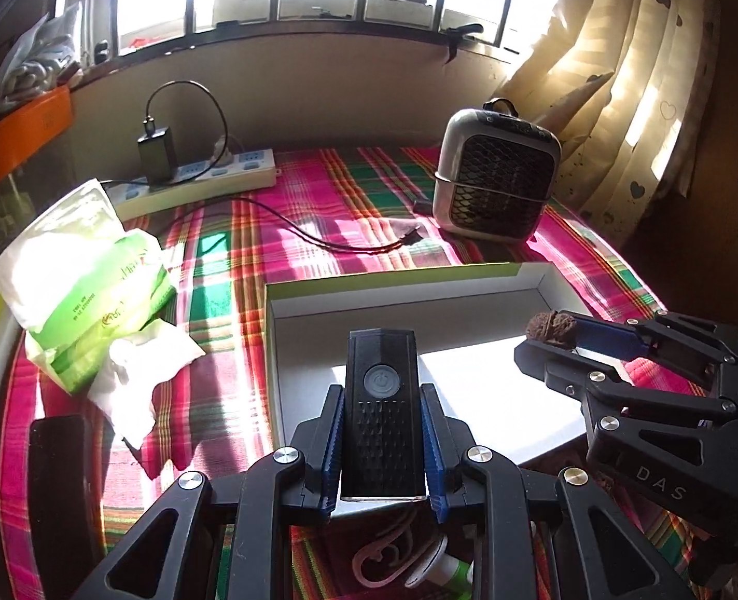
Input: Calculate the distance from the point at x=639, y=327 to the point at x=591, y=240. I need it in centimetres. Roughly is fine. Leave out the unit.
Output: 32
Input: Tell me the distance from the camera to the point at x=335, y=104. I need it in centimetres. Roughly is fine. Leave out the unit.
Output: 47
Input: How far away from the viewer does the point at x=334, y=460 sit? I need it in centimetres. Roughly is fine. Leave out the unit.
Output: 8
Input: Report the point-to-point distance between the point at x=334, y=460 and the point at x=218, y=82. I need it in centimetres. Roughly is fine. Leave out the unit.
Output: 54
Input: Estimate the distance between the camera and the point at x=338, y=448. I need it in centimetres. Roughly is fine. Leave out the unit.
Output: 9
